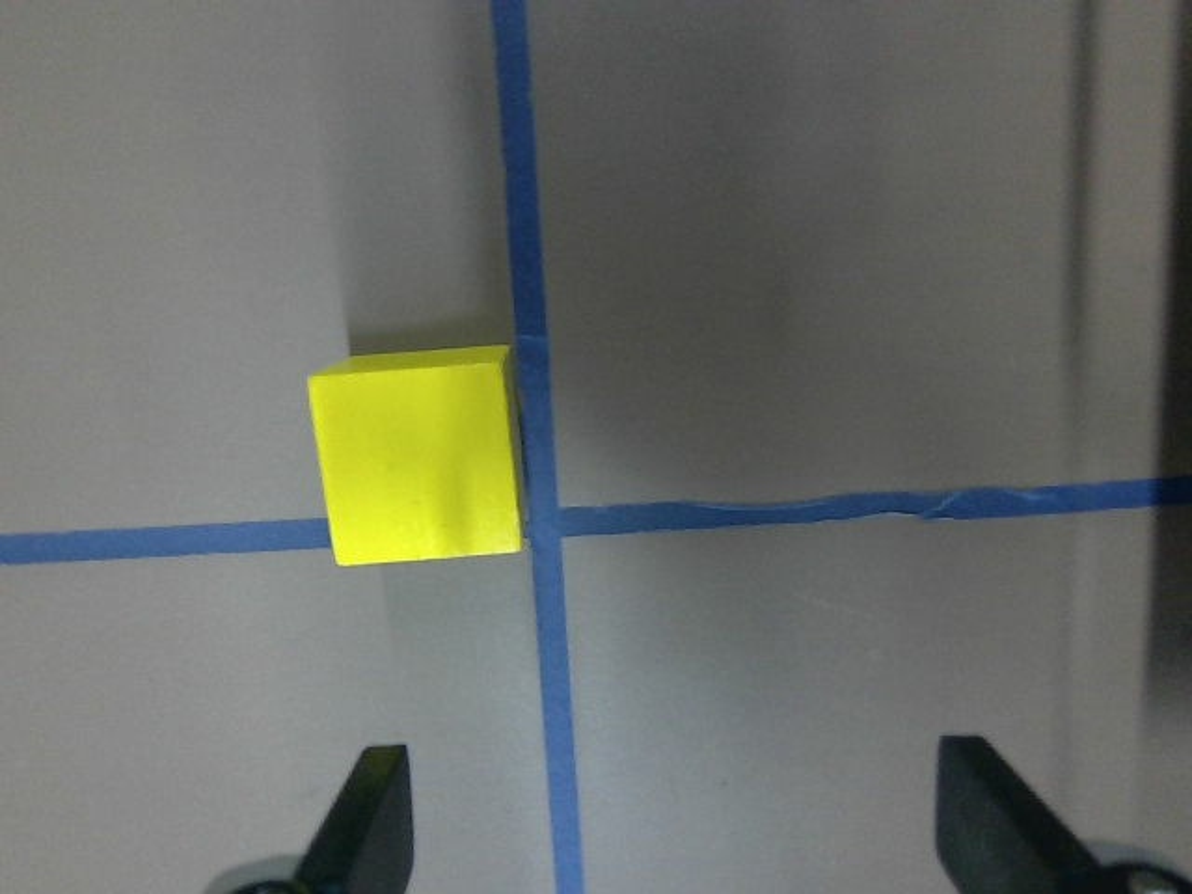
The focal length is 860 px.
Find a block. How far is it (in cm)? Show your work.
Position in the image: (416, 429)
Edges: (320, 463), (517, 448)
Size in pixels = √((517 − 320)² + (463 − 448)²) = 198 px
True size ≈ 5.1 cm
Distance from the camera = focal length × true size / size in pixels = 860 × 5.1 / 198 = 22.2 cm
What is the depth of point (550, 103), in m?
0.25
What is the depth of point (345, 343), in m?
0.27
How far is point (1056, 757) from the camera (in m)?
0.31
